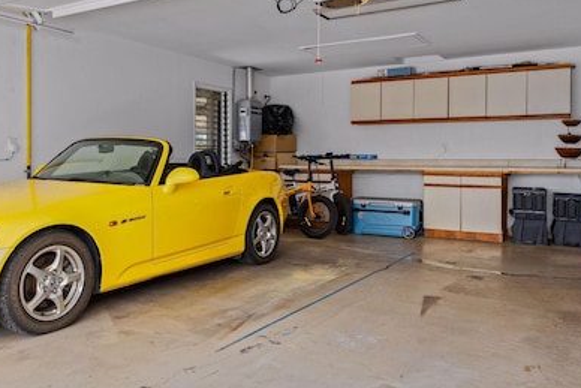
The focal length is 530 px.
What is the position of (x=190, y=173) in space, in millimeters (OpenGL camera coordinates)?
(-731, 155, -3838)

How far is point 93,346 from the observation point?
283 centimetres

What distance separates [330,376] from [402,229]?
4.63 metres

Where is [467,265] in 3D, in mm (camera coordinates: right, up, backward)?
(1666, -670, -5279)

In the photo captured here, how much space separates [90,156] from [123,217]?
1009mm

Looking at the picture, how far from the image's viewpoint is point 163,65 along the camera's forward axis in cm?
666

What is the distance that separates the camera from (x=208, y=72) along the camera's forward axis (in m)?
7.49

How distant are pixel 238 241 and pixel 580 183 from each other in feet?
16.1

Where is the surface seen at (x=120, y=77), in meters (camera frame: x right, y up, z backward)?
(-2.00, 1.37, -6.02)

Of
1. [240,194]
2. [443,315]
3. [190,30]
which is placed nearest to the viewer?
[443,315]

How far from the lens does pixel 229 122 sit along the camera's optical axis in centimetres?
795

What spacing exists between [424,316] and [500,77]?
4675mm

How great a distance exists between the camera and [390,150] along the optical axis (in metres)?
8.26

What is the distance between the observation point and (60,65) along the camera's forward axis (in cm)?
524

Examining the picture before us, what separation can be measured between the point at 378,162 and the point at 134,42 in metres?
3.95

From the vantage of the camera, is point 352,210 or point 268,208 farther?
point 352,210

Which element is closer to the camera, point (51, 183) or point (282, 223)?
point (51, 183)

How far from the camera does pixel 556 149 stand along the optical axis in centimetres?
719

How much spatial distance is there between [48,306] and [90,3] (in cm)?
265

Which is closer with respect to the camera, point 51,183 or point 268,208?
point 51,183

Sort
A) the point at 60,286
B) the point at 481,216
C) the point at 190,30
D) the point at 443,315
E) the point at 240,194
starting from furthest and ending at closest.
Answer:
the point at 481,216 → the point at 190,30 → the point at 240,194 → the point at 443,315 → the point at 60,286

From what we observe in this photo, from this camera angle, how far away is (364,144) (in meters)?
8.45

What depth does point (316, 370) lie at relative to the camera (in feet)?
8.66
